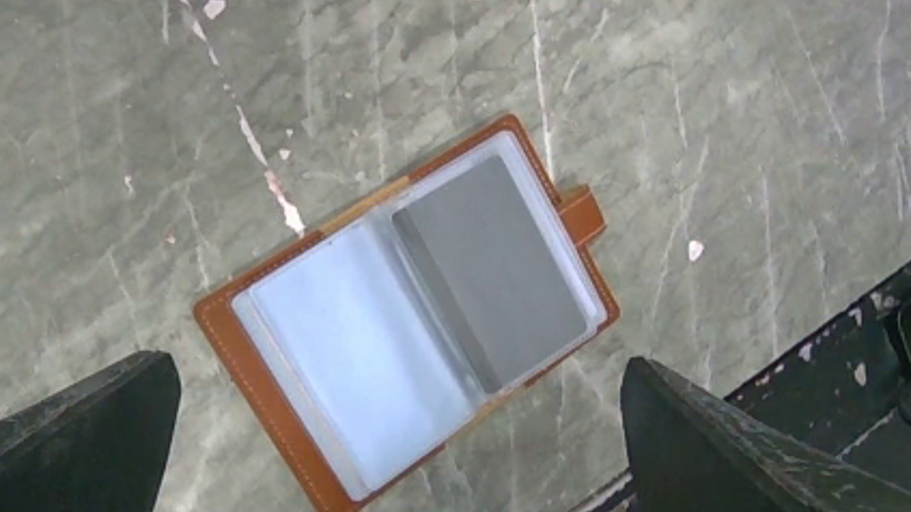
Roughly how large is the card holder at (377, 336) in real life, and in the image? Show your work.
Physical span ~ 16.8 cm
Opposite edges: (258, 419), (594, 205)
Span in pixels = sqrt((594 - 258)**2 + (419 - 205)**2) = 398 px
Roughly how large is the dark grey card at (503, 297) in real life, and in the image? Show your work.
Physical span ~ 8.6 cm
Opposite edges: (441, 185), (540, 364)
Span in pixels = sqrt((540 - 441)**2 + (364 - 185)**2) = 205 px
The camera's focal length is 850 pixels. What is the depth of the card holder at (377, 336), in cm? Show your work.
Depth = focal length * physical span / span in pixels = 850 * 16.8 / 398 = 35.9 cm
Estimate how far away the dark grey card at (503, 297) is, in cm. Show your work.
Depth = focal length * physical span / span in pixels = 850 * 8.6 / 205 = 35.7 cm
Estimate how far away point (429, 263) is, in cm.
33.8
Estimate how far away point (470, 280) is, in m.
0.34
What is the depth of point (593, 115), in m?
0.38
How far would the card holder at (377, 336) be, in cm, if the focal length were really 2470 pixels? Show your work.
Depth = focal length * physical span / span in pixels = 2470 * 16.8 / 398 = 104.3 cm
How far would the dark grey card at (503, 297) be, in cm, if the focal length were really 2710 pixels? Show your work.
Depth = focal length * physical span / span in pixels = 2710 * 8.6 / 205 = 113.7 cm
